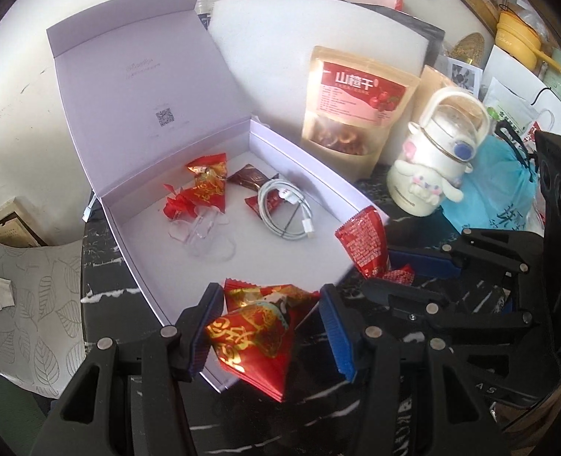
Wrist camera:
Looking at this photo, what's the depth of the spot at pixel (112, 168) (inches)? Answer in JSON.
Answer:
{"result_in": 7.5}
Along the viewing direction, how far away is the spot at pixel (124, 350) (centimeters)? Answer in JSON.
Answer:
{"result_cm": 6.1}
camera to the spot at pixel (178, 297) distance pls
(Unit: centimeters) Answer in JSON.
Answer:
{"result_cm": 19.9}
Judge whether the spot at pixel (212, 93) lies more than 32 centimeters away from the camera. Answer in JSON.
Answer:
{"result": false}
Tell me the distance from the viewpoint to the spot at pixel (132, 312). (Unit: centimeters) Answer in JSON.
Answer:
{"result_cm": 18.4}
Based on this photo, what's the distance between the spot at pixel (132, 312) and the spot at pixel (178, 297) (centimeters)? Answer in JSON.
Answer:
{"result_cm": 5.6}
